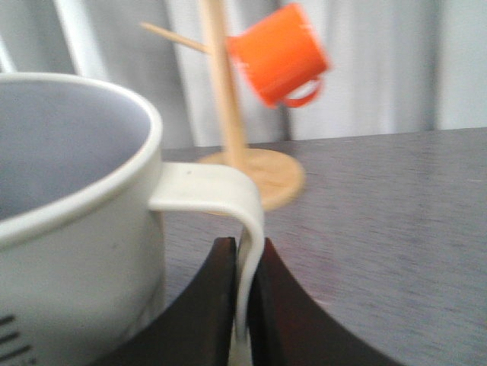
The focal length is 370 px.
> Compute the depth of the wooden mug tree in camera coordinates. Measure in centimetres. A rough figure will do.
39 centimetres
> Compute the depth of the orange mug in camera coordinates. Measure in centimetres. A rough figure will do.
32 centimetres
> Compute the depth of the cup @ 88,232 in camera coordinates. Measure in centimetres. A rough figure will do.
7 centimetres
